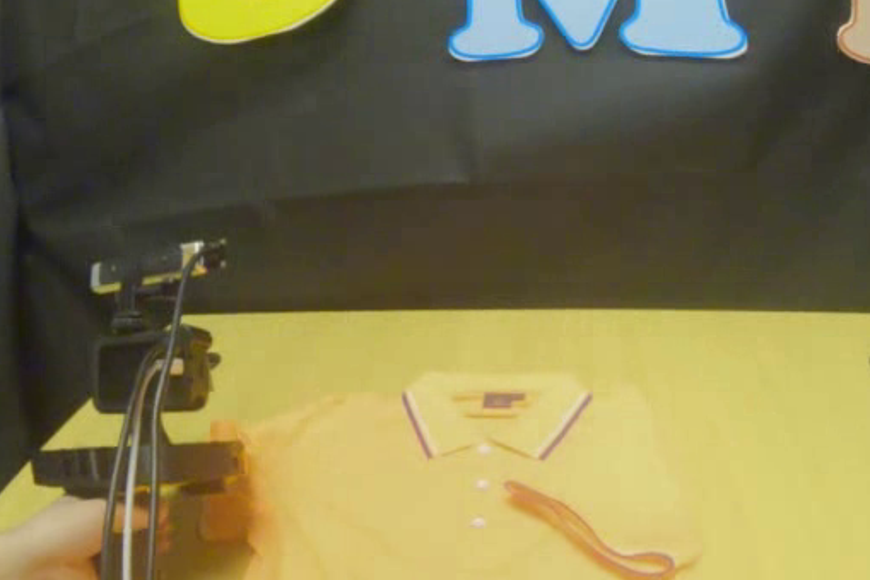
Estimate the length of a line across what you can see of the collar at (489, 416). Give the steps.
True span ≈ 15.2 cm
Edges: (409, 416), (578, 416)
Span in the image = 578 - 409 = 169 px
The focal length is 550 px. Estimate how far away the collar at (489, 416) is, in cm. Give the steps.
Depth = focal length × true span / span in the image = 550 × 15.2 / 169 = 49.5 cm
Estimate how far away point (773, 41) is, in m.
0.491
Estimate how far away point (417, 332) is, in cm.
63.8
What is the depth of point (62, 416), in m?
0.706
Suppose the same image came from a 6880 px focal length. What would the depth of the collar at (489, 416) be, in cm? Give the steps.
Depth = focal length × true span / span in the image = 6880 × 15.2 / 169 = 618.8 cm
